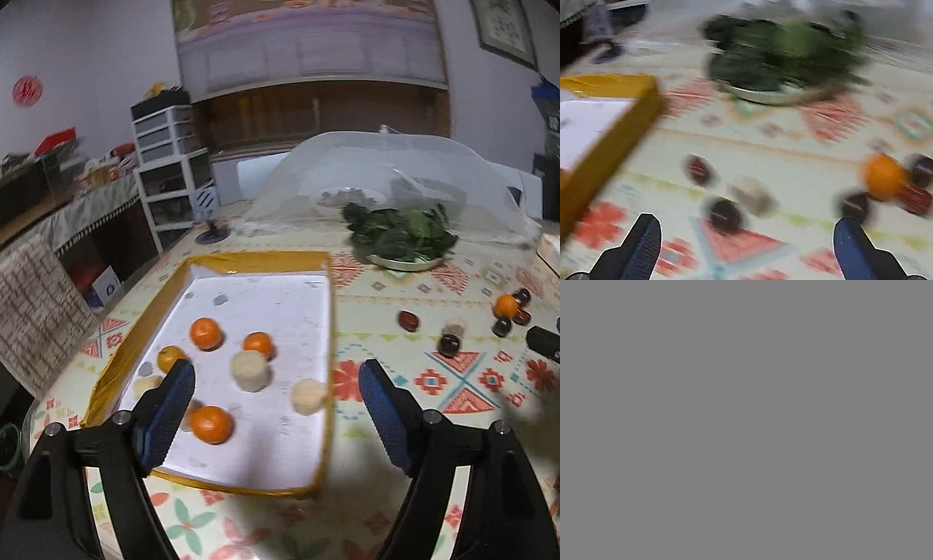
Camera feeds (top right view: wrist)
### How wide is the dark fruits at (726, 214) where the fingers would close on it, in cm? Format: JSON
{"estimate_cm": 2.6}

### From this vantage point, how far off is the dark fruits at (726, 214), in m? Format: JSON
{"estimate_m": 0.218}

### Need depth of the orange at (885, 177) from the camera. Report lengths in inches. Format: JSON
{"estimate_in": 8.3}

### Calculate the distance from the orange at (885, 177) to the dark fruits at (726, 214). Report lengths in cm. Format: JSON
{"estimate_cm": 12.0}

